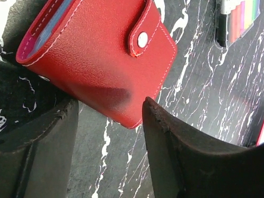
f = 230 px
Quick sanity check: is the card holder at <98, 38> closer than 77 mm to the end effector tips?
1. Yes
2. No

1. Yes

